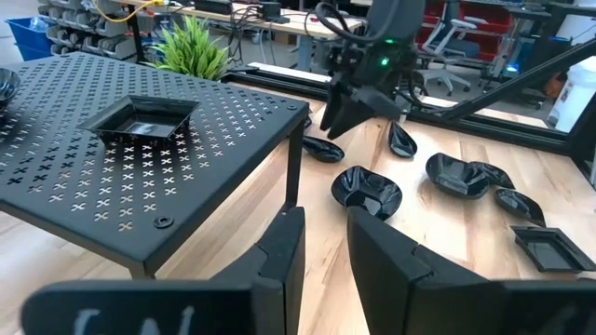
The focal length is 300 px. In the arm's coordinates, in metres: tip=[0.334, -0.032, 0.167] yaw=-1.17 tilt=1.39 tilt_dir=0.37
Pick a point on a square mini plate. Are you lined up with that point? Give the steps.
Square mini plate: at (551, 250)
Going straight down, the gripper lands at: (312, 288)
Gap right in the picture ≈ 0.294 m
Gap up in the picture ≈ 0.158 m
Picture right, in the arm's axes = (cos(yaw), sin(yaw)) = (cos(-1.17), sin(-1.17)) = (0.390, -0.921)
Picture up, in the arm's axes = (-sin(yaw), cos(yaw)) = (0.921, 0.390)
Move = gap right · picture right + gap up · picture up = 0.294 · (0.390, -0.921) + 0.158 · (0.921, 0.390) = (0.260, -0.209) m
New position = tip + move = (0.334, -0.032) + (0.260, -0.209) = (0.594, -0.241) m
Length of the move = √(0.260² + (-0.209)²) = 0.334 m
Lined up (within 0.02 m)? 0.334 ≥ 0.02, so no
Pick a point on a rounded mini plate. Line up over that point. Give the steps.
Rounded mini plate: at (363, 189)
Going straight down, the gripper lands at: (312, 288)
Gap right in the picture ≈ 0.087 m
Gap up in the picture ≈ 0.229 m
Picture right, in the arm's axes = (cos(yaw), sin(yaw)) = (cos(-1.17), sin(-1.17)) = (0.390, -0.921)
Picture up, in the arm's axes = (-sin(yaw), cos(yaw)) = (0.921, 0.390)
Move = gap right · picture right + gap up · picture up = 0.087 · (0.390, -0.921) + 0.229 · (0.921, 0.390) = (0.245, 0.009) m
New position = tip + move = (0.334, -0.032) + (0.245, 0.009) = (0.579, -0.023) m
Length of the move = √(0.245² + 0.009²) = 0.245 m
Lined up before moving (within 0.02 m)? 0.245 ≥ 0.02, so no
